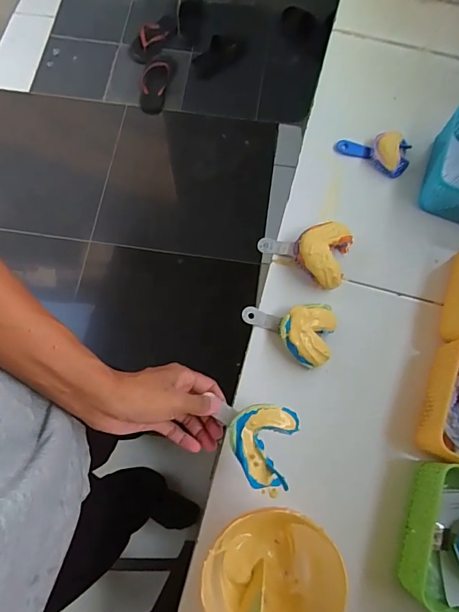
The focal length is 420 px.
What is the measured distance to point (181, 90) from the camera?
161.1 centimetres

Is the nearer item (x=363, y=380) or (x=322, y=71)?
(x=363, y=380)

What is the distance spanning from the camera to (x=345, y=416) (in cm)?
49.8

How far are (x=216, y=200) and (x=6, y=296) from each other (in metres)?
1.210

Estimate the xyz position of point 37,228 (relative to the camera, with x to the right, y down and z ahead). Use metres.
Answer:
(-0.663, -0.269, 1.447)

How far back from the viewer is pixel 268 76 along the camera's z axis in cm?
162.0

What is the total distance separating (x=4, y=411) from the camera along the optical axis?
12.02 inches

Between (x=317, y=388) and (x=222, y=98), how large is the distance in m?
1.501

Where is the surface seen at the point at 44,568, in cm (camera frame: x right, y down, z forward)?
(-15.6, 22.2, 35.4)

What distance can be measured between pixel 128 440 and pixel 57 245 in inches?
28.92

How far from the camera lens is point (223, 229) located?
1.455m

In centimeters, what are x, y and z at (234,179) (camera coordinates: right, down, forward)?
(1.8, -45.9, 151.6)

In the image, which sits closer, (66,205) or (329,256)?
(329,256)

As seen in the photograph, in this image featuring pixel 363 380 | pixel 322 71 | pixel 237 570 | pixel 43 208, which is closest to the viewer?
pixel 237 570

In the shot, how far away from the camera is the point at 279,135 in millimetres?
1504

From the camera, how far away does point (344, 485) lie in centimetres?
47.9

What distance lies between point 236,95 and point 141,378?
5.094 feet

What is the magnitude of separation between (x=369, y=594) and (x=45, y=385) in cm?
38.3

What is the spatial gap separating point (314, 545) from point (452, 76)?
0.641m

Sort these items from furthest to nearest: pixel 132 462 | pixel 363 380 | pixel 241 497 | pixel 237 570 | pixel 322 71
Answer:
pixel 132 462 > pixel 322 71 > pixel 363 380 > pixel 241 497 > pixel 237 570

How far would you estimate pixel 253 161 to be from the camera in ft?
4.964

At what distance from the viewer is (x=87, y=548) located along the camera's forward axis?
2.751 feet

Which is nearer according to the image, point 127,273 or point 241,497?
point 241,497
